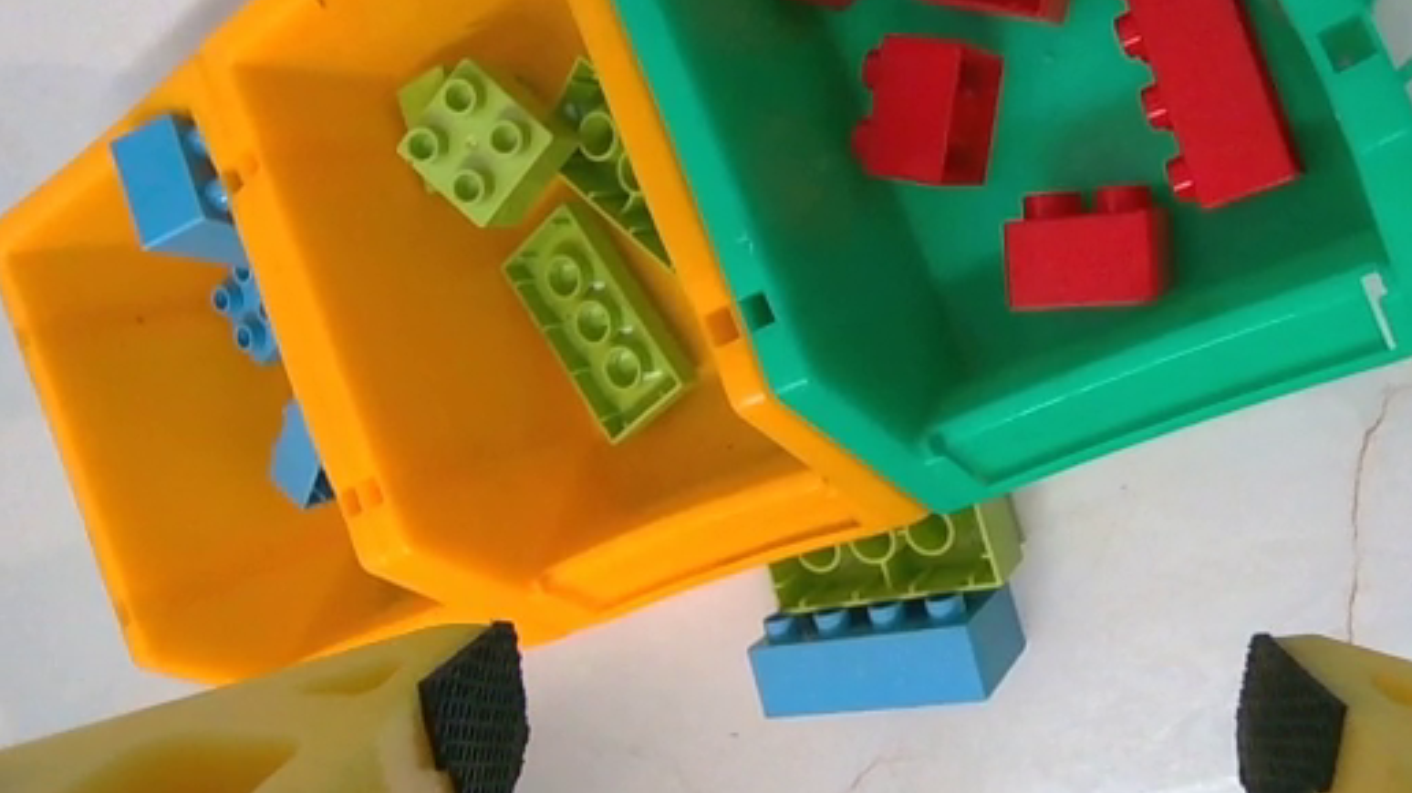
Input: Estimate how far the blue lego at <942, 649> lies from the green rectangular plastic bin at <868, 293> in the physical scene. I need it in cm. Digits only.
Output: 8.8
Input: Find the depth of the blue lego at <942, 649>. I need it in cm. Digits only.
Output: 25.5
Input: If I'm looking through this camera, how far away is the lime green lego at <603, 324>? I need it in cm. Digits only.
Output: 31.2
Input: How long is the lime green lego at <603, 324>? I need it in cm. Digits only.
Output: 6.5
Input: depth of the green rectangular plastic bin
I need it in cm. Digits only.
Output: 23.9
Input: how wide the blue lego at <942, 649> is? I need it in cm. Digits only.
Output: 2.5
